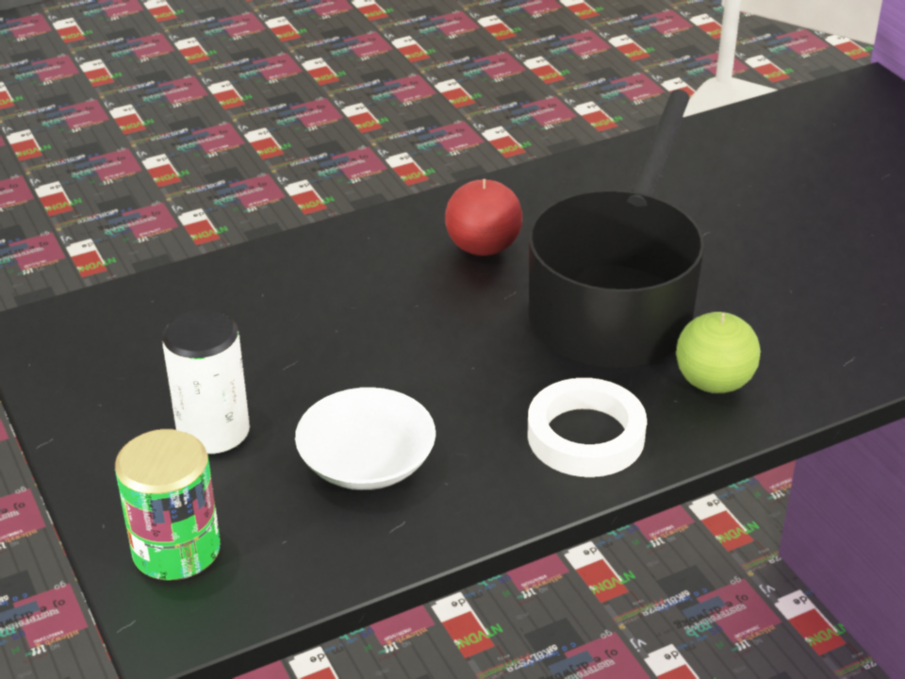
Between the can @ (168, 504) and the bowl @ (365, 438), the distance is 0.24 m.
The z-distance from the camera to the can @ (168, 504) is 1.24 m.
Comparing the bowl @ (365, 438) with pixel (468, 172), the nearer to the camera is the bowl @ (365, 438).
